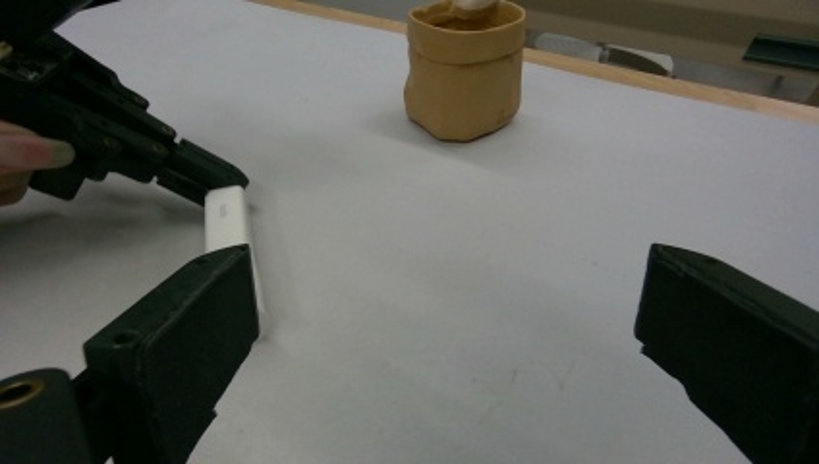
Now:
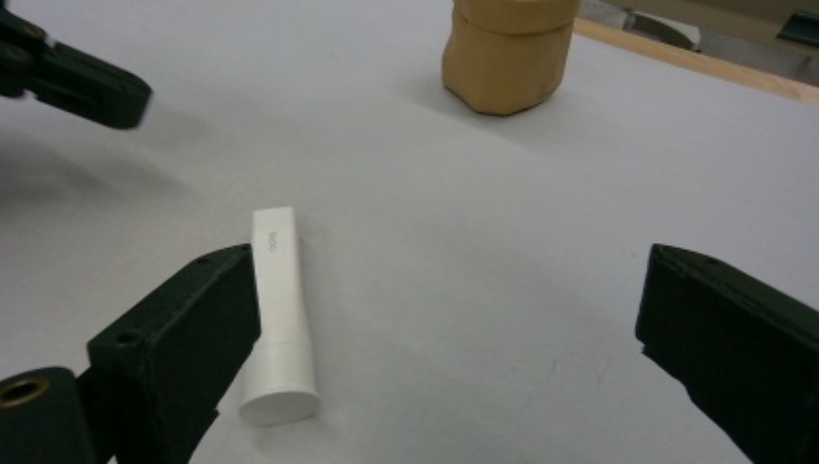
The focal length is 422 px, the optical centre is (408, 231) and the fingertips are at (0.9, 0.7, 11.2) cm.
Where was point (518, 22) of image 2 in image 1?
[467, 52]
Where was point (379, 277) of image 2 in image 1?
[341, 299]
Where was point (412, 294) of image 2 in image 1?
[374, 314]
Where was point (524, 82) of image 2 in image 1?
[481, 108]
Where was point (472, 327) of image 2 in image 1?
[433, 341]
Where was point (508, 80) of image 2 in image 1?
[465, 107]
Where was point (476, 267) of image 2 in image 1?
[438, 284]
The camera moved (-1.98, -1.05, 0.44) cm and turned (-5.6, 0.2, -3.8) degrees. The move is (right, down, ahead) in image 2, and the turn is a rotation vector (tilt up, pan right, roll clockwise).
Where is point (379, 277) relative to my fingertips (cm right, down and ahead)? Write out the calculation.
In image 1: (341, 299)
Lens distortion: small
Without the rotation = (341, 299) rotated by (5.6, -0.2, 3.8) degrees = (337, 253)
Disparity in x = 337 - 379 = -42 px
Pixels from centre = 337 - 408 = -71 px
Depth = (focal length * move right - pixels from centre * move ahead) / disparity = (422 * (-1.98) - (-71) * 0.44) / (-42) = (-835.56 - (-31.24)) / (-42) = -804.32 / (-42) = 19.2 cm
Right of the camera = (x - centre x) * depth / focal length = (379 - 408) * 19.2 / 422 = -1.3 cm
Down from the camera = (y - centre y) * depth / focal length = (277 - 231) * 19.2 / 422 = 2.1 cm
From the fingertips = (right, down, depth) - fingertips = (-1.3, 2.1, 19.2) - (0.9, 0.7, 11.2) = (-2.2, 1.4, 8.0) cm
Would closing now pinch that exact spot? no
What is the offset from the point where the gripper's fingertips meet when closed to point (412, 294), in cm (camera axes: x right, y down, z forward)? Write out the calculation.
In image 1: (374, 314)
Lens distortion: small
Without the rotation = (374, 314) rotated by (5.6, -0.2, 3.8) degrees = (369, 269)
Disparity in x = 369 - 412 = -43 px
Pixels from centre = 369 - 408 = -39 px
Depth = (focal length * move right - pixels from centre * move ahead) / disparity = (422 * (-1.98) - (-39) * 0.44) / (-43) = (-835.56 - (-17.16)) / (-43) = -818.4 / (-43) = 19.0 cm
Right of the camera = (x - centre x) * depth / focal length = (412 - 408) * 19.0 / 422 = 0.2 cm
Down from the camera = (y - centre y) * depth / focal length = (294 - 231) * 19.0 / 422 = 2.8 cm
From the fingertips = (right, down, depth) - fingertips = (0.2, 2.8, 19.0) - (0.9, 0.7, 11.2) = (-0.7, 2.1, 7.8) cm
Would closing now pinch that exact spot? no
